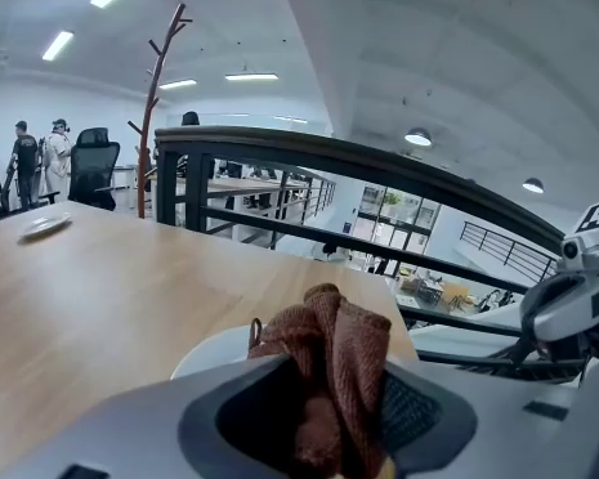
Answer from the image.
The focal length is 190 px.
[request] how far away is the dark railing at (362,164) from the camera in this shot
(Unit: metres) Roughly is fine.
[reply] 0.42 m
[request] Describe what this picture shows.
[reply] A gripper holds a brown cloth over a light wooden table with white dishes, beside a dark railing that overlooks a lower floor, with an office chair, a wooden coat stand and people in the background.
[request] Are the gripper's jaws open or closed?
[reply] The gripper is closed around something rather than standing empty and open.
[request] Camera-to-plate at (209,353) range (metres)? Roughly is fine.
[reply] 0.14 m
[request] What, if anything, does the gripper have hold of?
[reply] It is holding a bunched-up brown cloth.
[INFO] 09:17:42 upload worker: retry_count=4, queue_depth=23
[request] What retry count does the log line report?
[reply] The log line reports a retry count of 4.
[request] Can you estimate how far the dark railing at (362,164) is from the cloth at (332,359) (metres)? Roughly is fine.
[reply] 0.43 m
[request] What depth does the camera see the point at (210,264) at (metres)? Roughly is fine.
[reply] 0.32 m
